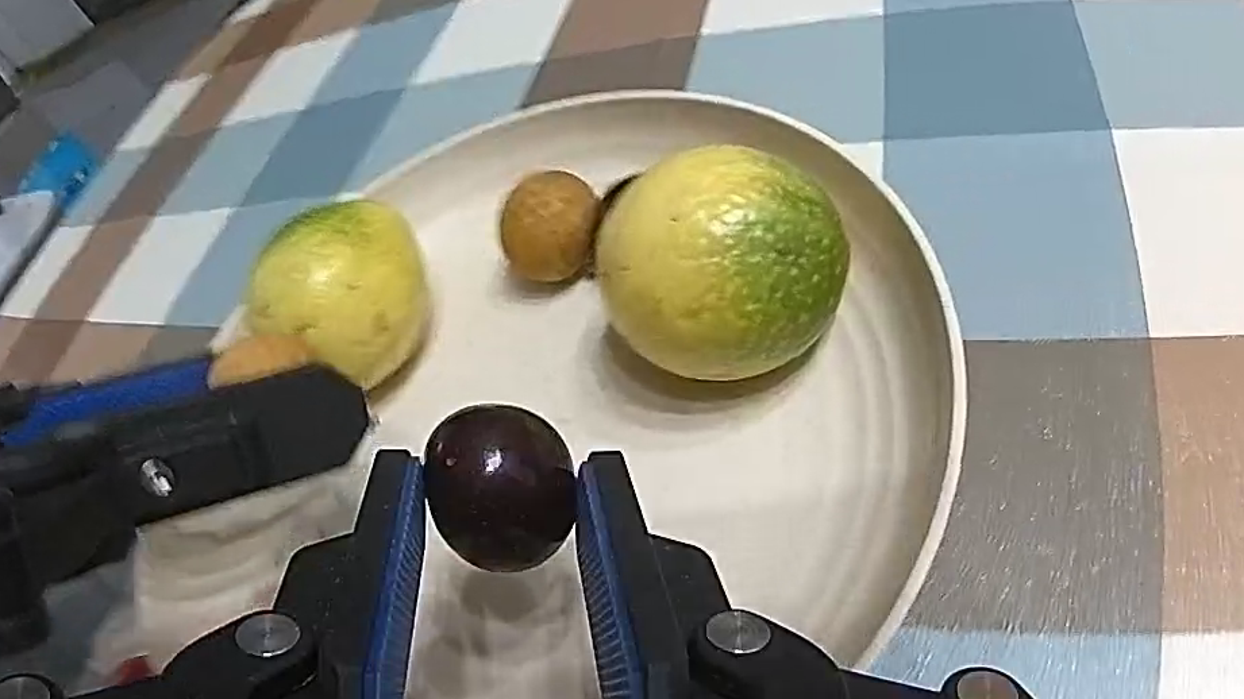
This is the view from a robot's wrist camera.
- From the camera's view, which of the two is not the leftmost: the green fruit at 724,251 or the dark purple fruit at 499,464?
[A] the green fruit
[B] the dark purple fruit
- [A] the green fruit
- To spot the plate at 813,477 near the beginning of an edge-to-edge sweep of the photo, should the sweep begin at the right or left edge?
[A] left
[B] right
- [B] right
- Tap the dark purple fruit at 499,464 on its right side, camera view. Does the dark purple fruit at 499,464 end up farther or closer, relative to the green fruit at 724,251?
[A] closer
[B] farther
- [B] farther
